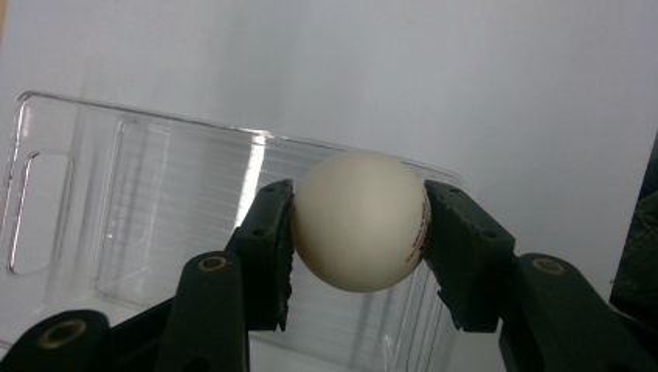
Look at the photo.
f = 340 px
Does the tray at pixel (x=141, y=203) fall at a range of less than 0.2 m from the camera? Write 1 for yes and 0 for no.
0
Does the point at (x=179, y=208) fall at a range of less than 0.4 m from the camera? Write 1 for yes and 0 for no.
1
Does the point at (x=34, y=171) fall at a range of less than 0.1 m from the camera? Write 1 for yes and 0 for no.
0
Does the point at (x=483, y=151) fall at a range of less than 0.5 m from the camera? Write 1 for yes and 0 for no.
1
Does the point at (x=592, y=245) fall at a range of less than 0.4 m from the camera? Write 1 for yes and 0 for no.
1
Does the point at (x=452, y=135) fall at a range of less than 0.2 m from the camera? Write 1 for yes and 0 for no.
0
